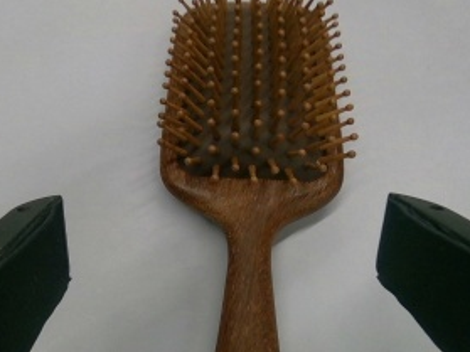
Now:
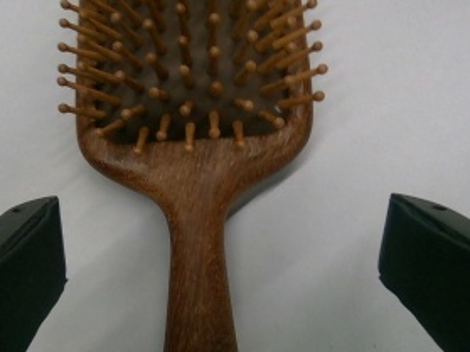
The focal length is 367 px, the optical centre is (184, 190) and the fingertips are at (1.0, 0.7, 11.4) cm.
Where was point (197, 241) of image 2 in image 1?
[251, 254]
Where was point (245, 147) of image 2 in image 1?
[293, 187]
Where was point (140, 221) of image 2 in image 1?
[199, 241]
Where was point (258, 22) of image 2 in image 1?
[308, 100]
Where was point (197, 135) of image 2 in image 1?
[258, 174]
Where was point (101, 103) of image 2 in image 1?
[186, 144]
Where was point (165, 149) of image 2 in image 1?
[230, 183]
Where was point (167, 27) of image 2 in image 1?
[242, 96]
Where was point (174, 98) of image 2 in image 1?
[242, 146]
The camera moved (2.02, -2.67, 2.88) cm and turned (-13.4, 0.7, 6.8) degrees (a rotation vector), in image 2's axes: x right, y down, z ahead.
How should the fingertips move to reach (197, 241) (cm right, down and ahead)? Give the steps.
Same point in image 1: (251, 254)
Lens distortion: small
With the camera's turn undone = (251, 254) rotated by (13.4, -0.7, -6.8) degrees = (248, 160)
Disparity in y = 160 − 241 = -81 px
Pixels from centre = 160 − 190 = -30 px
Depth = (focal length × move down − pixels from centre × move ahead) / disparity = (367 × (-2.67) − (-30) × 2.88) / (-81) = (-979.89 − (-86.4)) / (-81) = -893.49 / (-81) = 11.0 cm
Right of the camera = (x − centre x) × depth / focal length = (197 − 184) × 11.0 / 367 = 0.4 cm
Down from the camera = (y − centre y) × depth / focal length = (241 − 190) × 11.0 / 367 = 1.5 cm
Offset = (right, down, depth) − fingertips = (0.4, 1.5, 11.0) − (1.0, 0.7, 11.4) = (-0.6, 0.8, -0.4) cm
Between the fingers? yes
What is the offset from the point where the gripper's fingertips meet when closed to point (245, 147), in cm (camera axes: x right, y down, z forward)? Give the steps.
Same point in image 1: (293, 187)
Lens distortion: small
With the camera's turn undone = (293, 187) rotated by (13.4, -0.7, -6.8) degrees = (285, 87)
Disparity in y = 87 − 147 = -60 px
Pixels from centre = 87 − 190 = -103 px
Depth = (focal length × move down − pixels from centre × move ahead) / disparity = (367 × (-2.67) − (-103) × 2.88) / (-60) = (-979.89 − (-296.64)) / (-60) = -683.25 / (-60) = 11.4 cm
Right of the camera = (x − centre x) × depth / focal length = (245 − 184) × 11.4 / 367 = 1.9 cm
Down from the camera = (y − centre y) × depth / focal length = (147 − 190) × 11.4 / 367 = -1.3 cm
Offset = (right, down, depth) − fingertips = (1.9, -1.3, 11.4) − (1.0, 0.7, 11.4) = (0.9, -2.0, 0.0) cm
Between the fingers? no
